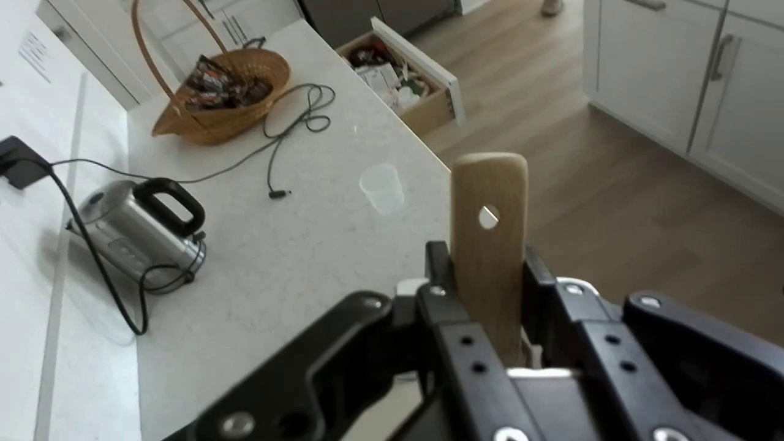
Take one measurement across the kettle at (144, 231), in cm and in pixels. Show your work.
True size ~ 17.6 cm
Edges: (116, 267), (181, 186)
Apparent size = sqrt((181 - 116)**2 + (267 - 186)**2) = 104 px
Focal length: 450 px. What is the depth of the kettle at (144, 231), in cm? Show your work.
Distance from the camera = focal length * true size / apparent size = 450 * 17.6 / 104 = 76.2 cm
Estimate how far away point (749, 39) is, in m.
1.23
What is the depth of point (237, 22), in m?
2.49
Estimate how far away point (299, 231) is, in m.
0.83
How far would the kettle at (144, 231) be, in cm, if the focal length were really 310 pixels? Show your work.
Distance from the camera = focal length * true size / apparent size = 310 * 17.6 / 104 = 52.5 cm
